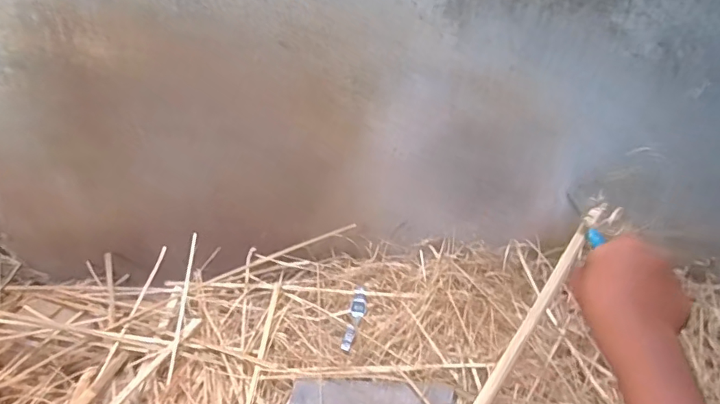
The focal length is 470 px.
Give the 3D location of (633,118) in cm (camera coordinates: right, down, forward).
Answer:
(51.8, -15.8, 89.8)

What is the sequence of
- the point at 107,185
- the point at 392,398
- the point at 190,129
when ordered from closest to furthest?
the point at 392,398 < the point at 190,129 < the point at 107,185

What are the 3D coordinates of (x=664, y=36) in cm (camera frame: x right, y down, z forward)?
(52.2, -28.4, 81.3)

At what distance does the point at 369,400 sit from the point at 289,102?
0.580 m

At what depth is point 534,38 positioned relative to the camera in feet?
2.751

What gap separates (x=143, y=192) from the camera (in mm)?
1100

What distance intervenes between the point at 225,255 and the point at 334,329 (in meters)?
0.350

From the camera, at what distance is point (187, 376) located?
2.994ft

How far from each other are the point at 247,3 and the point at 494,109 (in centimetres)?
49.8

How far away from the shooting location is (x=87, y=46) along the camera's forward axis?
0.912m

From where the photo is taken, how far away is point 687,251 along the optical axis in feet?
3.449

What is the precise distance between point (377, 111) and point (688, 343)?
745mm

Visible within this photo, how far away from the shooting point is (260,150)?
103.2cm

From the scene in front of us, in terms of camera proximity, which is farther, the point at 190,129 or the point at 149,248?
the point at 149,248

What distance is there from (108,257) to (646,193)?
48.95 inches

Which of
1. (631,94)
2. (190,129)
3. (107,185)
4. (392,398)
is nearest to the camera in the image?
(392,398)

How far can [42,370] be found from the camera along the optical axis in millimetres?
954

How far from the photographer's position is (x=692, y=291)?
39.03 inches

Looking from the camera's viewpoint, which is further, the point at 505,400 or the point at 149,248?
the point at 149,248

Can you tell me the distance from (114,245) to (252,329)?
468 mm

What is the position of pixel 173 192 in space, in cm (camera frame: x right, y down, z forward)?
(-42.6, -2.3, 108.3)

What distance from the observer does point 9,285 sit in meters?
1.193

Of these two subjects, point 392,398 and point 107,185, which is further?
point 107,185
